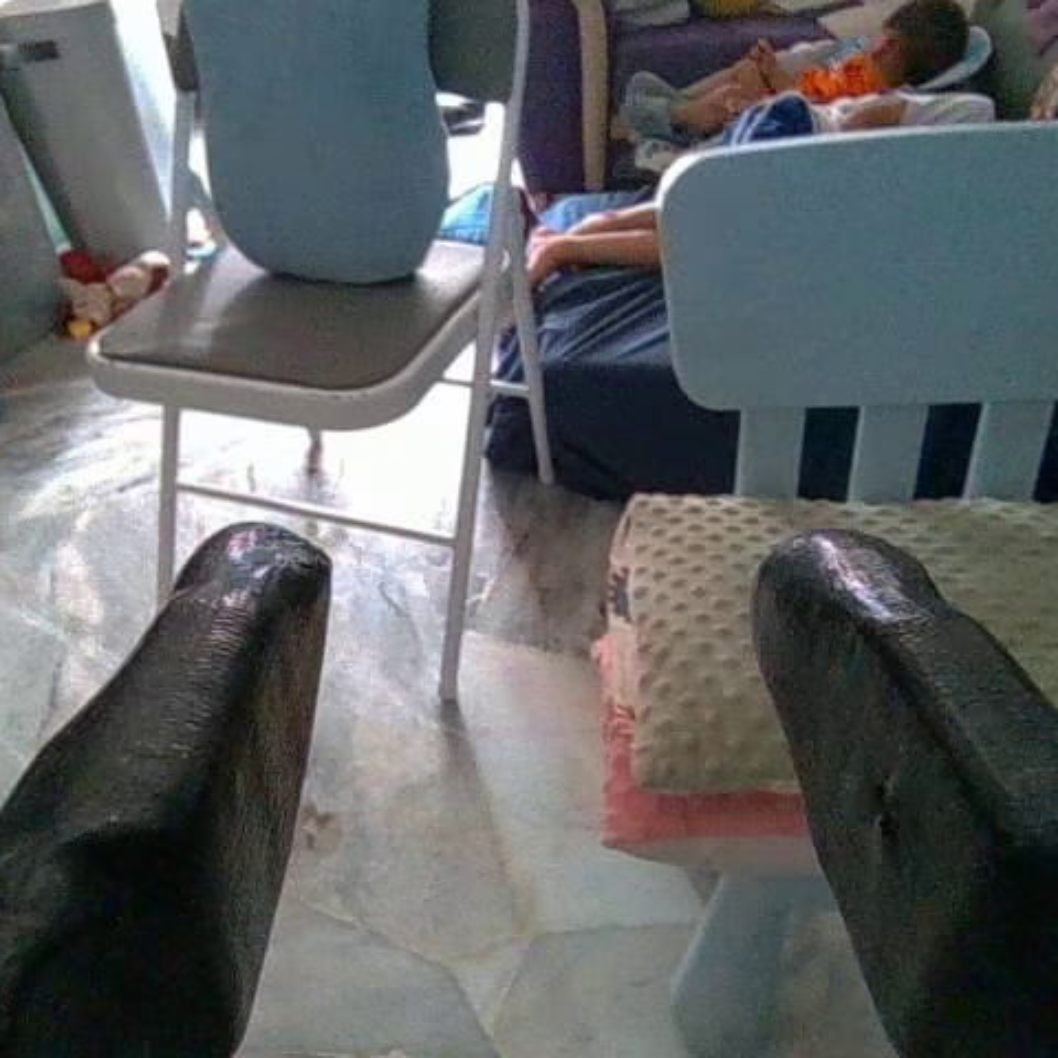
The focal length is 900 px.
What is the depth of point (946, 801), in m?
0.07
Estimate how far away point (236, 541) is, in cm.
9.5
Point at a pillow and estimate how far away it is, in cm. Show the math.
Location: (322, 144)
Edge pixels: (208, 141), (444, 141)
Size in pixels = 444 - 208 = 236 px
Real size ~ 25.3 cm
Depth = focal length * real size / size in pixels = 900 * 25.3 / 236 = 96.5 cm
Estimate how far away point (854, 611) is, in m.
0.08
